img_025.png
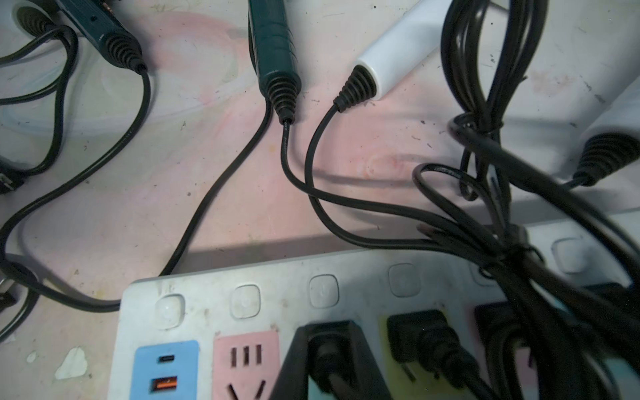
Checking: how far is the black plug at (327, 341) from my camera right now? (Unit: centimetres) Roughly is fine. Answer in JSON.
{"result_cm": 8}
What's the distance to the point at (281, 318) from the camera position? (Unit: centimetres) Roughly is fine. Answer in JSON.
{"result_cm": 11}
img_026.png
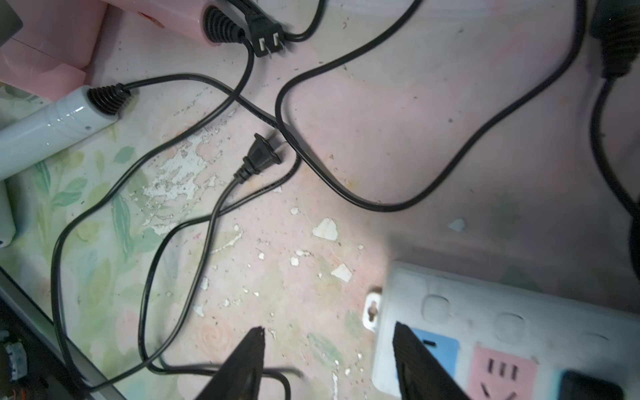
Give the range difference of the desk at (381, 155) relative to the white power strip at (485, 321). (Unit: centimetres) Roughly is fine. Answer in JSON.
{"result_cm": 4}
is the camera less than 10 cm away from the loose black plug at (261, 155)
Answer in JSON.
{"result": false}
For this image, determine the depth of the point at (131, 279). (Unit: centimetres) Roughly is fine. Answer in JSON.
{"result_cm": 23}
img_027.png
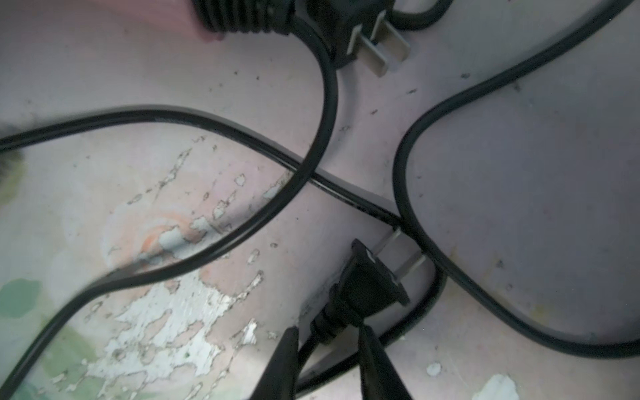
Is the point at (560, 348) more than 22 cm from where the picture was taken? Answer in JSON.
{"result": false}
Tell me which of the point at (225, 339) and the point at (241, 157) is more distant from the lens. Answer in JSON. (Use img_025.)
{"result": "point at (241, 157)"}
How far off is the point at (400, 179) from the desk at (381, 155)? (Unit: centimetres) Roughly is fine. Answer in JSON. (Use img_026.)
{"result_cm": 2}
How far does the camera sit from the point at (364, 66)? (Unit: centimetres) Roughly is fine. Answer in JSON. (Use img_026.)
{"result_cm": 19}
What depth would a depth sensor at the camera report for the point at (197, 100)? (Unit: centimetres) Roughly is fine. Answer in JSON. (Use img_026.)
{"result_cm": 22}
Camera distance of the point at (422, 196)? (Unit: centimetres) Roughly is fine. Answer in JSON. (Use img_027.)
{"result_cm": 10}
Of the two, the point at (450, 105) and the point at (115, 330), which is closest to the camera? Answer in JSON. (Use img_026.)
{"result": "point at (450, 105)"}
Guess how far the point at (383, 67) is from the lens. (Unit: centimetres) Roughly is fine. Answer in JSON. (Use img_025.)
{"result_cm": 15}
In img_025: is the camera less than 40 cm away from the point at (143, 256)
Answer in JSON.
{"result": true}
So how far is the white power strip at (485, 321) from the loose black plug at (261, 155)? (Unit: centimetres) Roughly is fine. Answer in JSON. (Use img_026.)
{"result_cm": 19}
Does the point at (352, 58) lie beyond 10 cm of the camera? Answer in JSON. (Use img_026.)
{"result": true}
